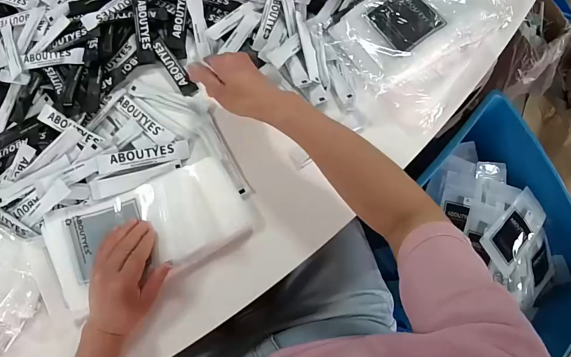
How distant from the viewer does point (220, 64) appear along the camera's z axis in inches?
15.98

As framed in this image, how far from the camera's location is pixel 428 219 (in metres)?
0.354

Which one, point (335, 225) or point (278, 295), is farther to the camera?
point (278, 295)

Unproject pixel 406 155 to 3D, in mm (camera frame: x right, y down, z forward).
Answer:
(175, -30, 492)

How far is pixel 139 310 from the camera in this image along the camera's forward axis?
1.192 feet

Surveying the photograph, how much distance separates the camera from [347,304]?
555 millimetres

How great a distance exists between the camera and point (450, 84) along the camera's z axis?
50.2 centimetres

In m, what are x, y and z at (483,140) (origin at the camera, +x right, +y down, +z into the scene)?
(0.508, -0.083, 0.806)

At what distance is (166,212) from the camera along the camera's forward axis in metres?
0.400

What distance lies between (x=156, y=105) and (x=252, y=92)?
6.24 inches

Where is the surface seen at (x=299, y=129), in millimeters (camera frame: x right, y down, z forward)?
(16, -54, 397)

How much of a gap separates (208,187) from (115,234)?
0.124 m

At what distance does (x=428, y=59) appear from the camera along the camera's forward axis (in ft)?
1.544

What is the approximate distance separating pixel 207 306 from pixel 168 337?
0.210ft

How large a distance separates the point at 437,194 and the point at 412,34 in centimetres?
42.3

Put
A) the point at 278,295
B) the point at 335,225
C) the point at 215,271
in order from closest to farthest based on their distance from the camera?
the point at 215,271 → the point at 335,225 → the point at 278,295

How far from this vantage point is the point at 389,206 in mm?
371

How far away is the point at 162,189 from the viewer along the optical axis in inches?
16.16

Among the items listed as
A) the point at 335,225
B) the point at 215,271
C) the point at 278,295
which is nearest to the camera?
the point at 215,271

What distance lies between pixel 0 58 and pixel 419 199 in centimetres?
61.2

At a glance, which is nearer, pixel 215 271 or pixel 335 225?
pixel 215 271

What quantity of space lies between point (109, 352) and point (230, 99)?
322 mm
